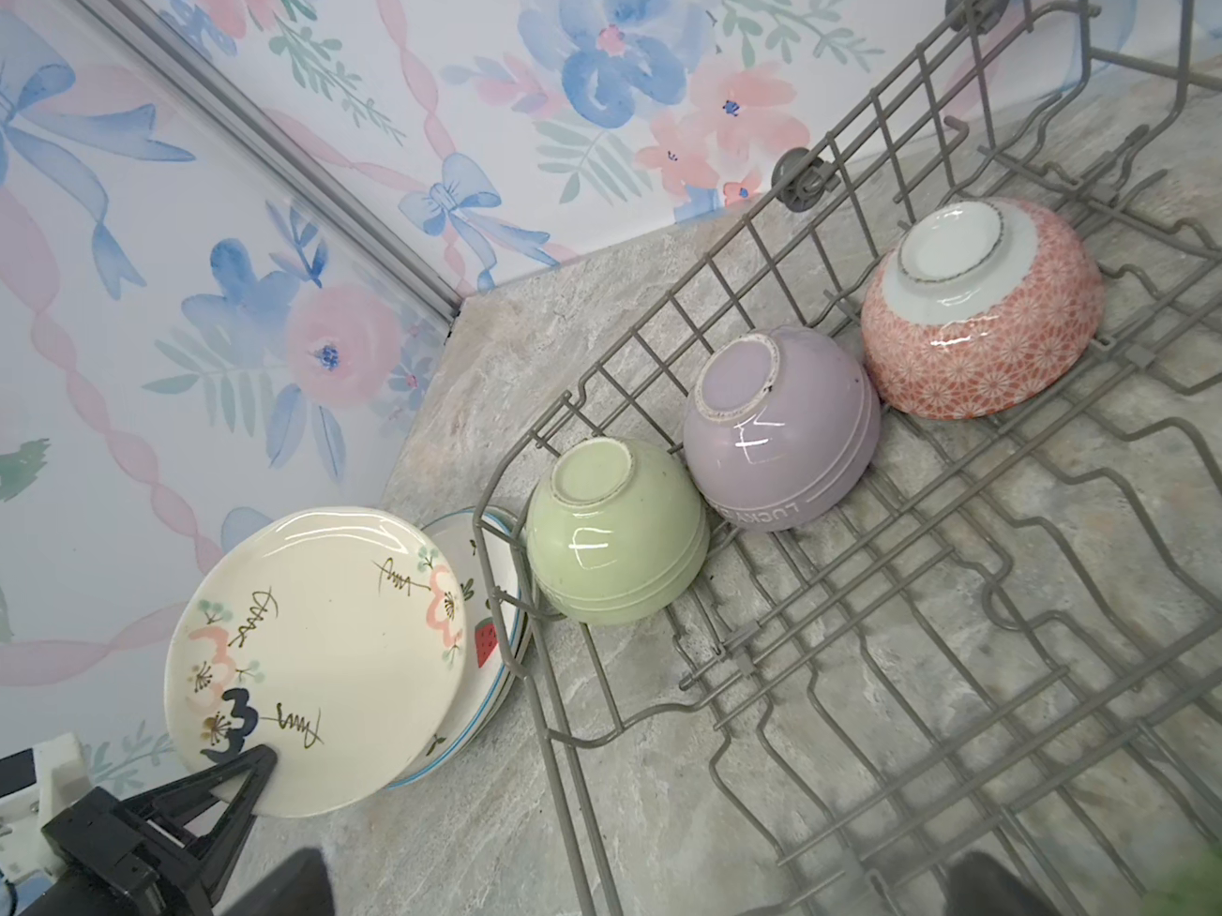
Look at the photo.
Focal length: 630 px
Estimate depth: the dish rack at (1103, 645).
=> 26.1 cm
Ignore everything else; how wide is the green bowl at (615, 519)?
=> 10.3 cm
